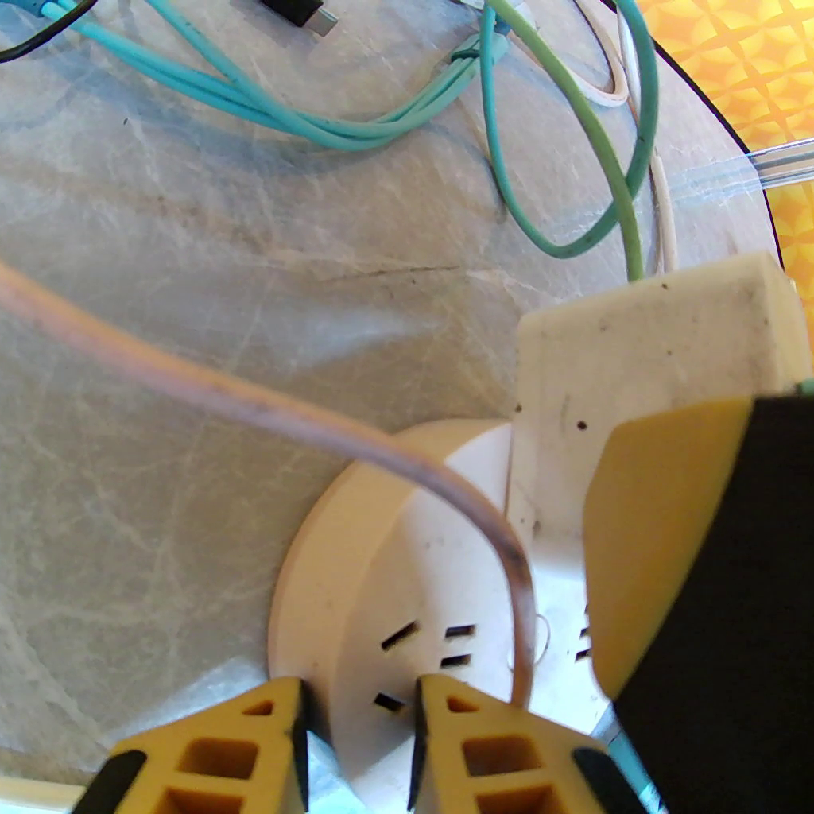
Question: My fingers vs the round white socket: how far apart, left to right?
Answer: The left/right gap between the gripper fingers and the round white socket measures 13 millimeters to the right.

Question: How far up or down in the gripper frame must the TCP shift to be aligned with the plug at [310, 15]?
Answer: The gripper's vertical error to the plug at [310, 15], expressed in its own frame, is 131 millimeters up.

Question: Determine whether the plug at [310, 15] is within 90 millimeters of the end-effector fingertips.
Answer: No

